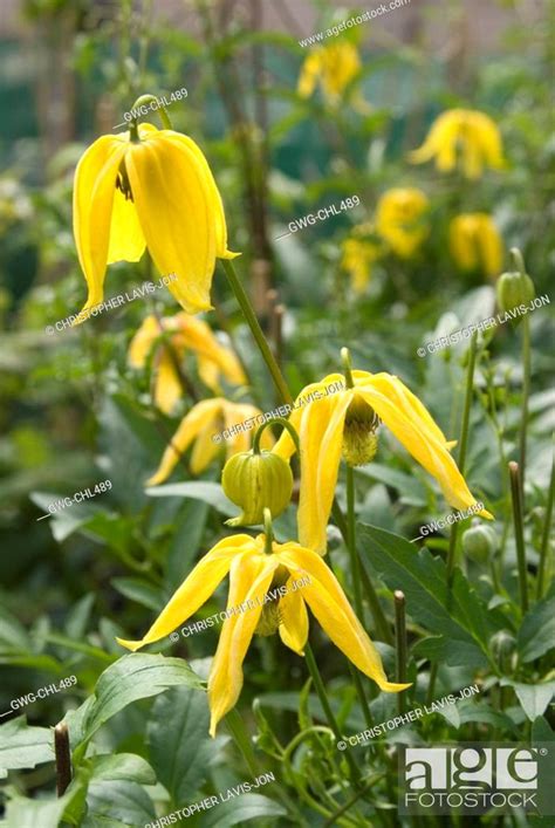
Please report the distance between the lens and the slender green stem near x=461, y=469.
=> about 16 inches
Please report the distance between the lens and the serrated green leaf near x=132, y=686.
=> about 15 inches
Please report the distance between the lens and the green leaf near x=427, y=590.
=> about 16 inches
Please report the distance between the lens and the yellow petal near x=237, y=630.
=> about 14 inches
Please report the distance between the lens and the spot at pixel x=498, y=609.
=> about 17 inches
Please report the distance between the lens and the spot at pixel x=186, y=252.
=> about 15 inches
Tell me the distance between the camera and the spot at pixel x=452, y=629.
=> about 16 inches
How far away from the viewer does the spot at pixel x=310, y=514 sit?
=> about 15 inches
